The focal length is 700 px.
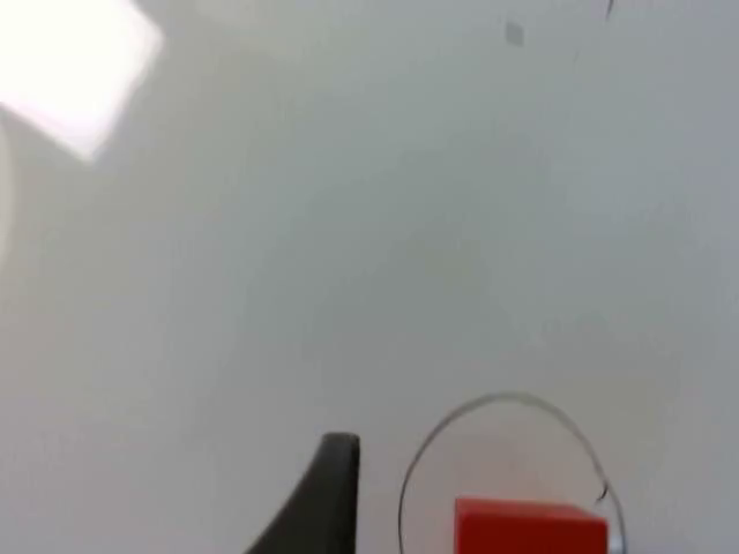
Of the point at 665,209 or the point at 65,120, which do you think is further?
the point at 65,120

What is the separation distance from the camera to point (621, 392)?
0.282 metres

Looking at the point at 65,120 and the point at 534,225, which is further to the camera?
the point at 65,120

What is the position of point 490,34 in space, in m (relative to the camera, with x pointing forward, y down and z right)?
(0.310, -0.115, 0.053)

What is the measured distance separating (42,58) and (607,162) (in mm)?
256

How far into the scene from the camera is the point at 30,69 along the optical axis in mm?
324

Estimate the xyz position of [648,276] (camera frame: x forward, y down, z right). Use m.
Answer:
(0.289, -0.009, 0.114)

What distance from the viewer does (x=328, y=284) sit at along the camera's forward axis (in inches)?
11.72

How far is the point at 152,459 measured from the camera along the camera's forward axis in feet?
0.956

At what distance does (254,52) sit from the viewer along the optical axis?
0.317m

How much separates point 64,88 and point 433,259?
0.185 m

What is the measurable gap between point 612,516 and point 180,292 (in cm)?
19.7

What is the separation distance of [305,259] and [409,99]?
3.29 inches

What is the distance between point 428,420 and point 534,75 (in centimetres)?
15.5

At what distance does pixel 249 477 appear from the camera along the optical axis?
0.287m

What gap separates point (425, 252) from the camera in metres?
0.297

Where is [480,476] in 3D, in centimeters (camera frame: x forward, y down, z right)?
(27.9, 7.1, 4.4)

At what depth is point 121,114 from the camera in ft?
1.041

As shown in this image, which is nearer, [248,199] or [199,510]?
[199,510]

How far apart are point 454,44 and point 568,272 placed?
112 mm

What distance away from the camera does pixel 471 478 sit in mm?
279
